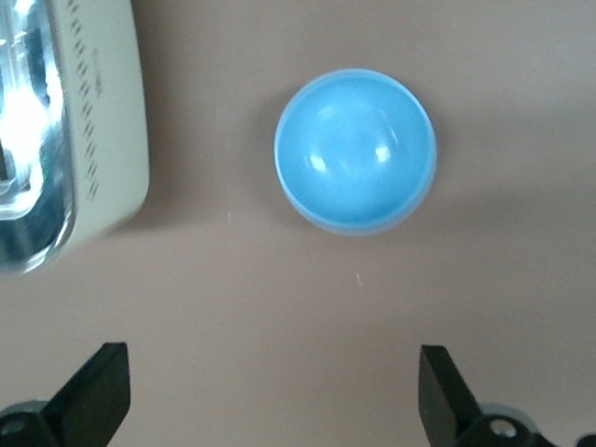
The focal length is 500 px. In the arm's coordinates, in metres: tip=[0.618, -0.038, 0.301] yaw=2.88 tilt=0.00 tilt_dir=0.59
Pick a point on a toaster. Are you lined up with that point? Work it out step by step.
Toaster: pixel (3, 82)
Going straight down, the gripper lands at: (294, 223)
Offset right in the image ≈ -0.170 m
Offset up in the image ≈ 0.117 m
Image right, in the arm's axes = (cos(yaw), sin(yaw)) = (cos(2.88), sin(2.88)) = (-0.966, 0.259)
Image up, in the arm's axes = (-sin(yaw), cos(yaw)) = (-0.259, -0.966)
Move = offset right × image right + offset up × image up = -0.170 × (-0.966, 0.259) + 0.117 × (-0.259, -0.966) = (0.134, -0.157) m
Target = tip + move = (0.618, -0.038) + (0.134, -0.157) = (0.752, -0.195) m
Distance to move = √(0.134² + (-0.157)²) = 0.206 m
Lined up (within 0.02 m)? 0.206 ≥ 0.02, so no
